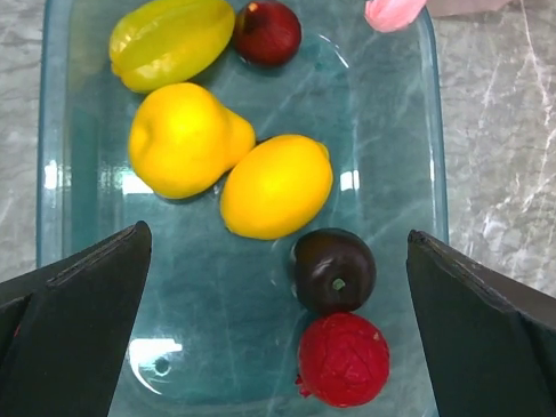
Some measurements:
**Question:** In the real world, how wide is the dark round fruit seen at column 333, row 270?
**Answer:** Looks like 5.8 centimeters.

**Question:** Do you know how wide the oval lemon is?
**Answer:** Just about 7.7 centimeters.

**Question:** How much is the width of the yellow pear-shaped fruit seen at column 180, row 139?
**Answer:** Maybe 7.0 centimeters.

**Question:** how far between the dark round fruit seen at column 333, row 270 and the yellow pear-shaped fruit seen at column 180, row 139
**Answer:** That's roughly 13.3 centimeters.

